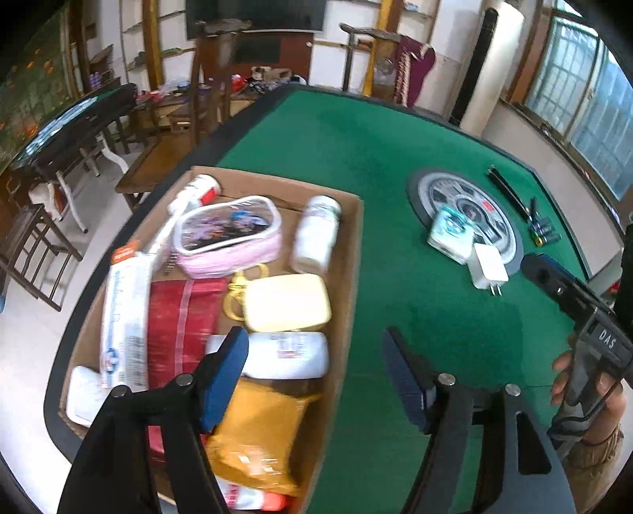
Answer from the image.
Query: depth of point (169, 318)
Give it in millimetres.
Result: Point (169, 318) sits about 157 mm away.
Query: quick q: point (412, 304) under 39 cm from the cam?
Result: Yep.
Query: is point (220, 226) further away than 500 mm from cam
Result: Nope.
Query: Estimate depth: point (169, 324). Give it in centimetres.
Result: Roughly 15.5 cm from the viewpoint.
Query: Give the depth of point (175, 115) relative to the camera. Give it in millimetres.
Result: 1092 mm or so.
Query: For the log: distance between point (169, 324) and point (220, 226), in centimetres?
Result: Straight line: 9.6 cm.
